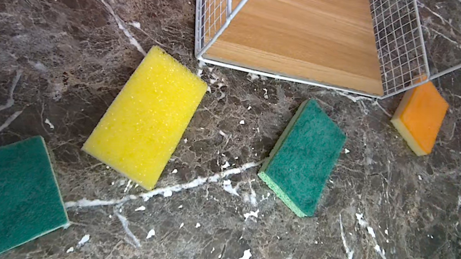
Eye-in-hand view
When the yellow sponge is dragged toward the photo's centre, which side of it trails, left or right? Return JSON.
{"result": "left"}

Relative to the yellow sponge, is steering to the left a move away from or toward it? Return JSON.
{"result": "toward"}

